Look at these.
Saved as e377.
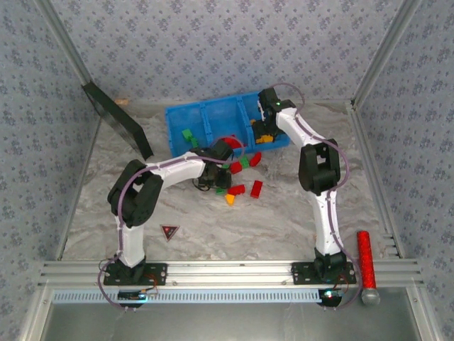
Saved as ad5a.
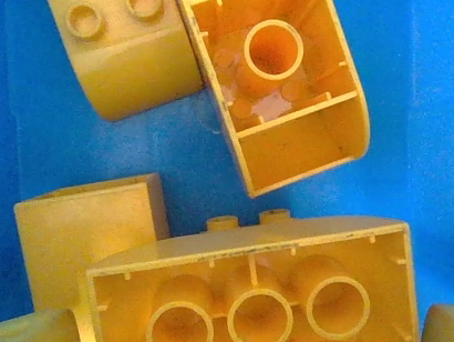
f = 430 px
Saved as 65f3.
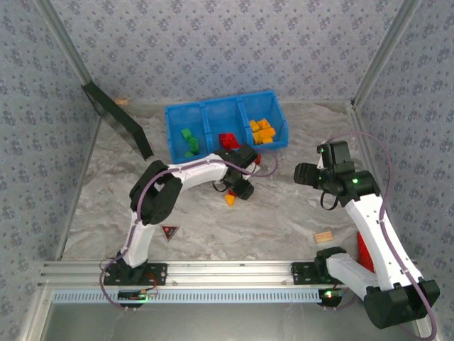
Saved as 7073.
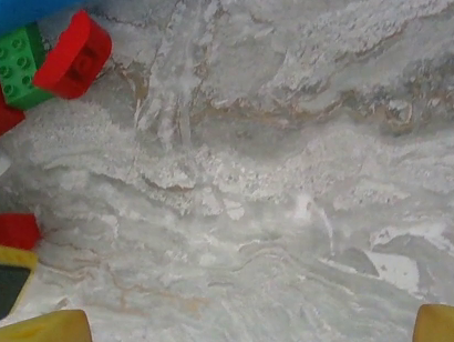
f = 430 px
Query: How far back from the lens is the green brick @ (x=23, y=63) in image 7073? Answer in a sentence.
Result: The camera is 12.9 inches from the green brick @ (x=23, y=63) in image 7073.
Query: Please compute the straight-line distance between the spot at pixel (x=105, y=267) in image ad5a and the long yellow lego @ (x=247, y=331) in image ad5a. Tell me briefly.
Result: Roughly 1.2 inches.
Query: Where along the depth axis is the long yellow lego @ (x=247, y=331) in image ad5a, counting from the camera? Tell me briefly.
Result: Approximately 3.4 inches.
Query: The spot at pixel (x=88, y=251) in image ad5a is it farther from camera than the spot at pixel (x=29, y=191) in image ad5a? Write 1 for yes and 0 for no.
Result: 0
